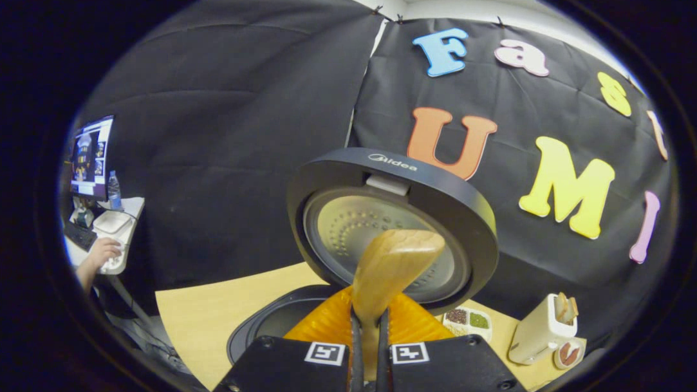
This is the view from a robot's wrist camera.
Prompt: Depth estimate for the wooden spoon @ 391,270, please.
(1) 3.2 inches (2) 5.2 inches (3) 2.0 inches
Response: (1)

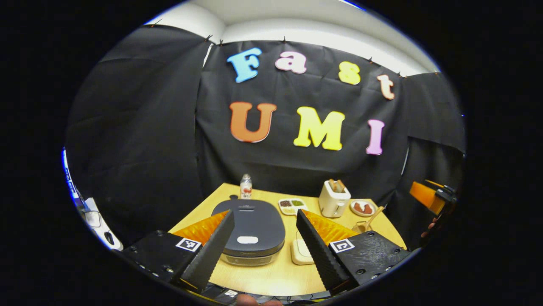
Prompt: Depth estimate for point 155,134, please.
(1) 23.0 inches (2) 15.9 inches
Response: (1)

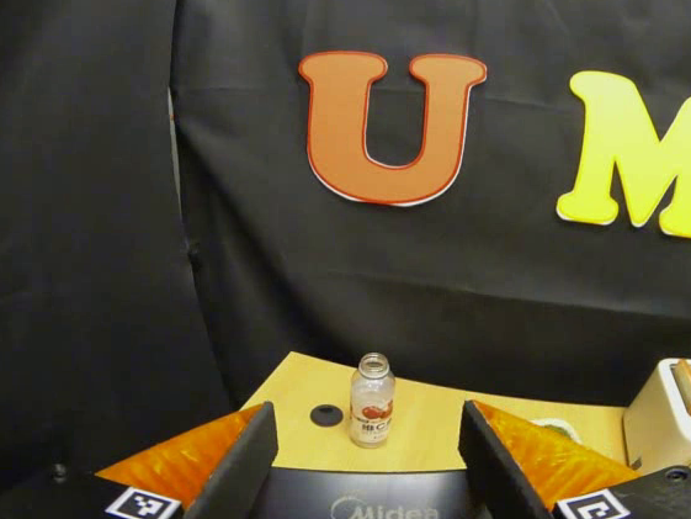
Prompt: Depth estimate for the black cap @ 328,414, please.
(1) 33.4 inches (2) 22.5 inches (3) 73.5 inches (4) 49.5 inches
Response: (2)

